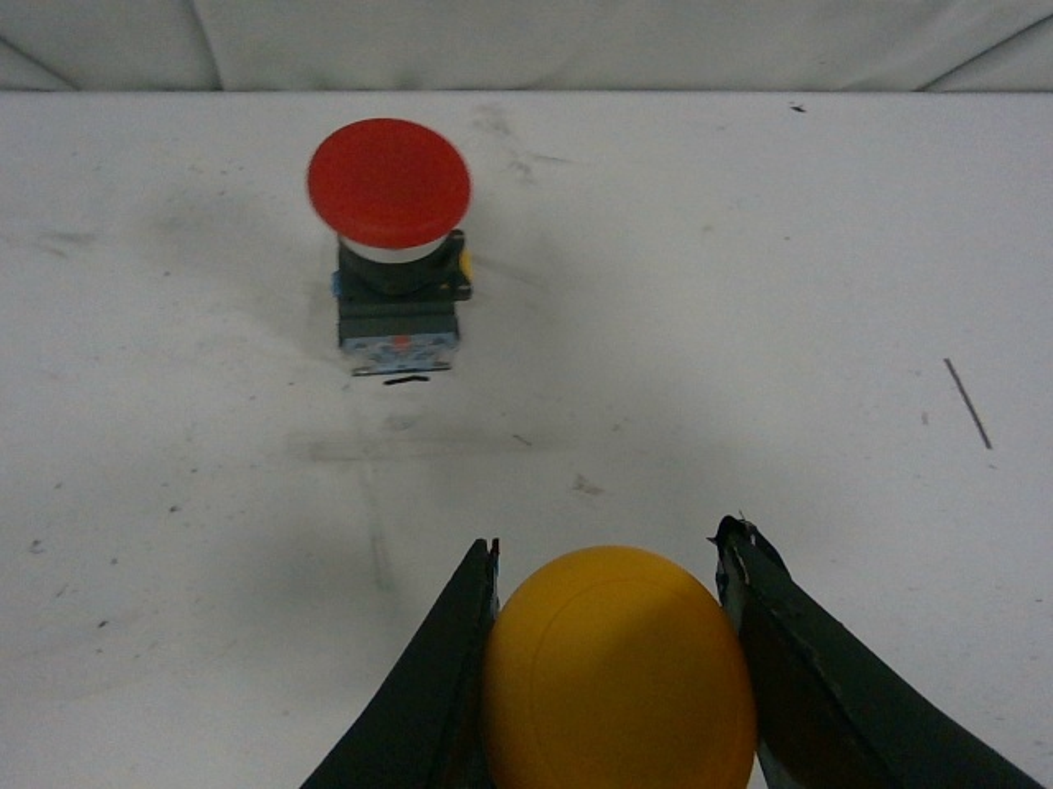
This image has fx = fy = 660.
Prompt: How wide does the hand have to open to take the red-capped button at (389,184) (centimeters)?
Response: About 3.7 centimeters, judging by the image.

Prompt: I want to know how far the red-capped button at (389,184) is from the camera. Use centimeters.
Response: The camera is 15.4 centimeters from the red-capped button at (389,184).

